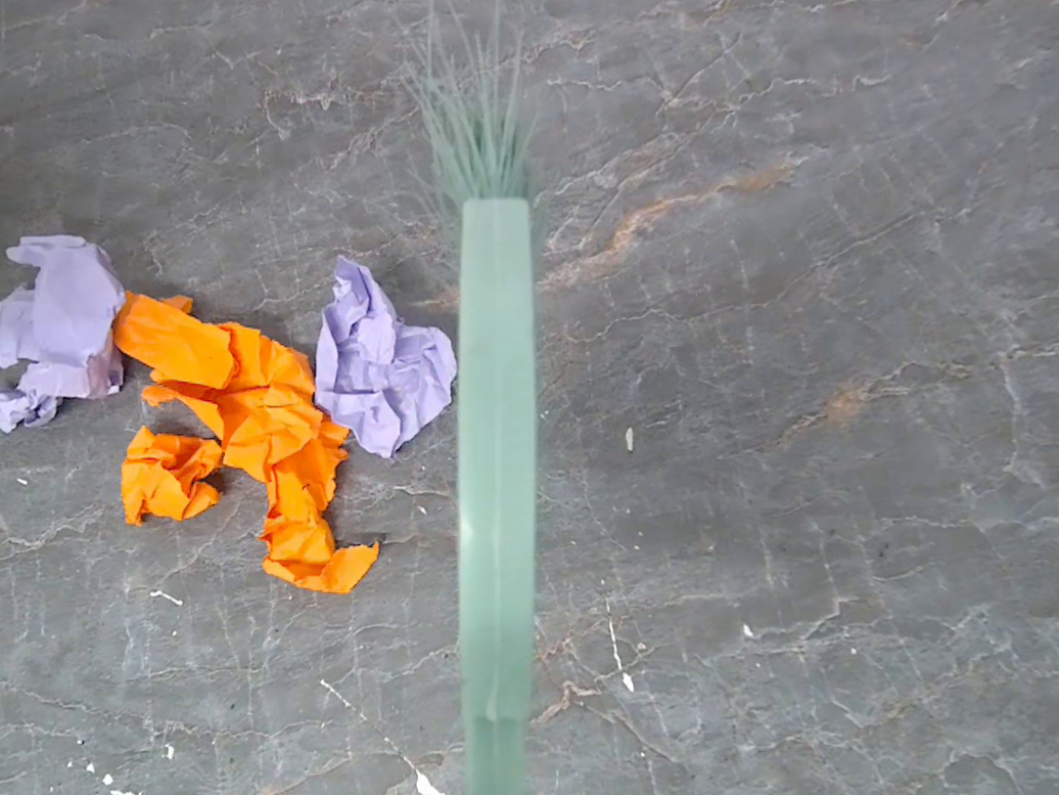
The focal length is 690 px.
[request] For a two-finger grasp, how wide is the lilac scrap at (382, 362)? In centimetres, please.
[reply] 6.4cm
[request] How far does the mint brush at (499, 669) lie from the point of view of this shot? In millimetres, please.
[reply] 83mm
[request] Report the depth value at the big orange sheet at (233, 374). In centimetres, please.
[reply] 30.5cm
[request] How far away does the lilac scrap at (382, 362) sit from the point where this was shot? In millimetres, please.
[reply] 290mm
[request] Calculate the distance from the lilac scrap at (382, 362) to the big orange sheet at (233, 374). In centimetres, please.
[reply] 7.0cm
